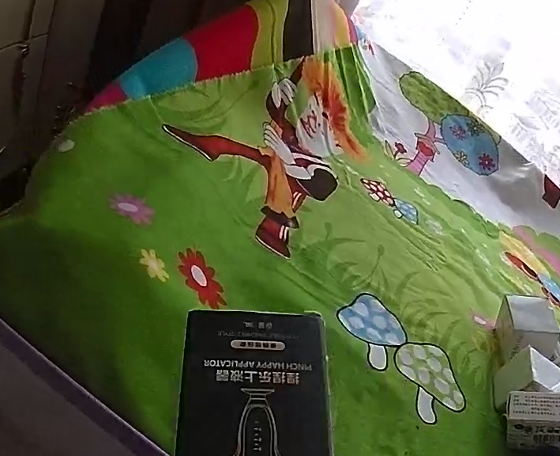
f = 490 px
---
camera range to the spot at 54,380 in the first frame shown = 7 inches
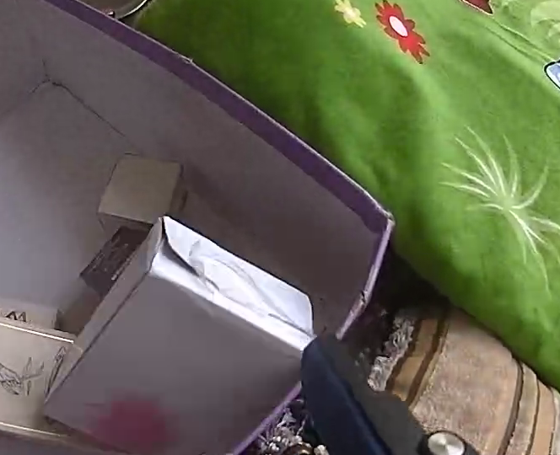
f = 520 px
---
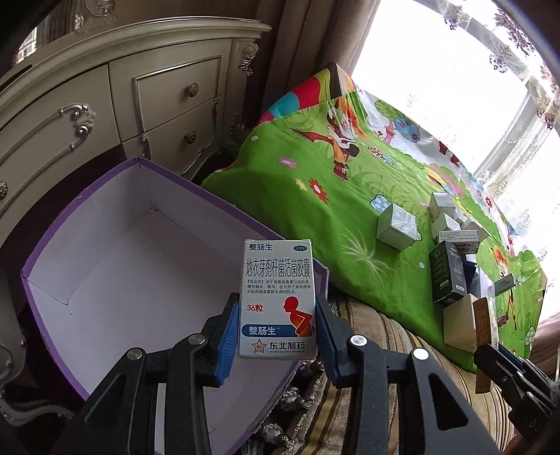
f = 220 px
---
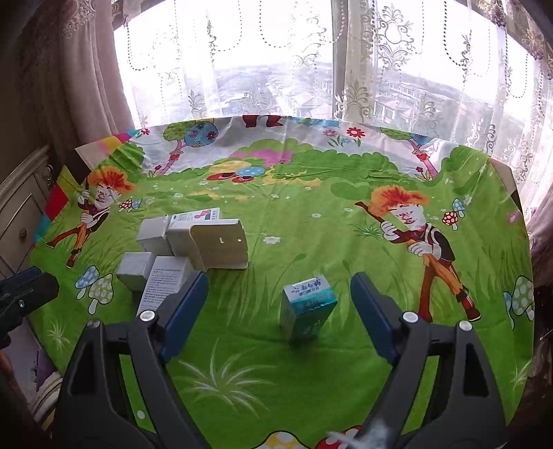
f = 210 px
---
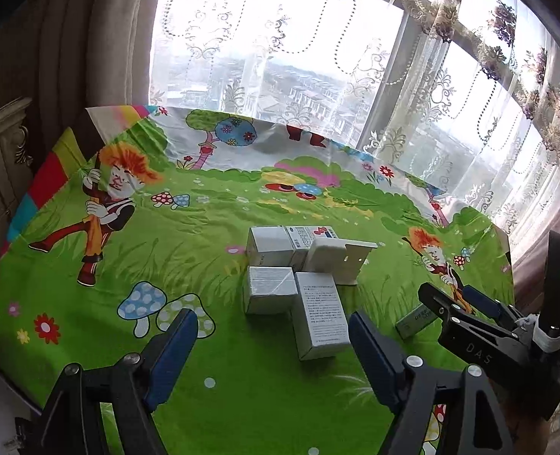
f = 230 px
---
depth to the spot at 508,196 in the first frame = 25 inches
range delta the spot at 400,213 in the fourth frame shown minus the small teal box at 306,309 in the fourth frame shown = 7 inches
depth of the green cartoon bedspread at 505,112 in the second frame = 9 inches
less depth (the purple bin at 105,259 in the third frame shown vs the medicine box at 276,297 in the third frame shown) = the medicine box
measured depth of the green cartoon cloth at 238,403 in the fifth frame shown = 6 inches
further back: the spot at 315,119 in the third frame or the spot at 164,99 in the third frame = the spot at 315,119 in the third frame
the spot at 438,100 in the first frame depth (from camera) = 26 inches
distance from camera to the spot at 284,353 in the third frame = 4 inches
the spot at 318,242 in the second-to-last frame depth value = 10 inches
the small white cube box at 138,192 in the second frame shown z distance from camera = 11 inches
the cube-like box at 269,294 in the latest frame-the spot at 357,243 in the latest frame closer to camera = the cube-like box at 269,294 in the latest frame
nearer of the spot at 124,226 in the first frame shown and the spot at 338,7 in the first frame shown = the spot at 124,226 in the first frame shown
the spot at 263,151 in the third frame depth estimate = 10 inches
